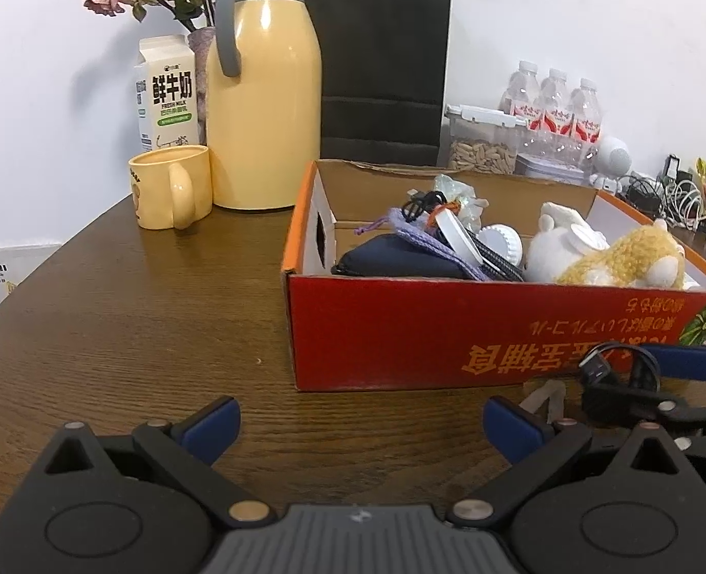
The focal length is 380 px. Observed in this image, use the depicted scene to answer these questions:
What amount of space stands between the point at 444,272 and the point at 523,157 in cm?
46.3

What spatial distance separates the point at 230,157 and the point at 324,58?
215 millimetres

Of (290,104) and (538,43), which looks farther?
(538,43)

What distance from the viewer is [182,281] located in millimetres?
291

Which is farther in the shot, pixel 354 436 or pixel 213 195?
pixel 213 195

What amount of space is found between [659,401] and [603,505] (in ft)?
0.340

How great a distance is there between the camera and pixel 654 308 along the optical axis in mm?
175

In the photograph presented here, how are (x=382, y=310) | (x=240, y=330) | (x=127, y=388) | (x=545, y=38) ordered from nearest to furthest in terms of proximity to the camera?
1. (x=382, y=310)
2. (x=127, y=388)
3. (x=240, y=330)
4. (x=545, y=38)

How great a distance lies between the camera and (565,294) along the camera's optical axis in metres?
0.164

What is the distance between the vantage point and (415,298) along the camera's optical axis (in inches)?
6.38

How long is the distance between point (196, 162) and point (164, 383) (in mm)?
266

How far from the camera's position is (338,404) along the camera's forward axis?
0.189 meters

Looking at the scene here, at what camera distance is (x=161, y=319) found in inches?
9.67

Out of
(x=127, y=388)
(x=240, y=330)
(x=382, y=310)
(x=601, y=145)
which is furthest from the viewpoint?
(x=601, y=145)

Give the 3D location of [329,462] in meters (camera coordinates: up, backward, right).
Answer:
(-0.079, -0.160, -0.011)

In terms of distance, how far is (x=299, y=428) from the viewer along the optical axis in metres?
0.176

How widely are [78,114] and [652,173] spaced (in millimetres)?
1217

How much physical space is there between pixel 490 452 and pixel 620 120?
0.746 meters

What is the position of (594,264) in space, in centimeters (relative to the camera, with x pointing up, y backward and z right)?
(1.6, -21.0, 15.4)

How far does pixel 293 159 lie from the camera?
413 millimetres

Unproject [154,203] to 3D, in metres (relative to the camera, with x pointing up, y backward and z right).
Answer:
(0.091, -0.364, -0.212)

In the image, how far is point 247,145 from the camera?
0.387m

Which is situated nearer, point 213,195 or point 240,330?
point 240,330
